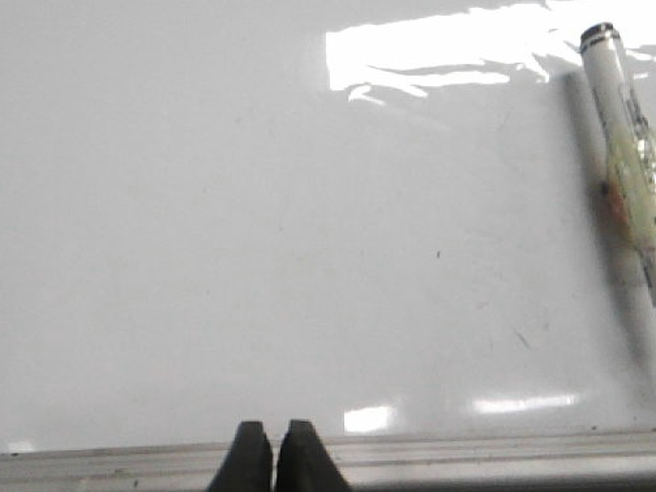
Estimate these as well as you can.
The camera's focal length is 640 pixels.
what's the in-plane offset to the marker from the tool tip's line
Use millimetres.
right 137; up 25
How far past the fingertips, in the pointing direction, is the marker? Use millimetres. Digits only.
137
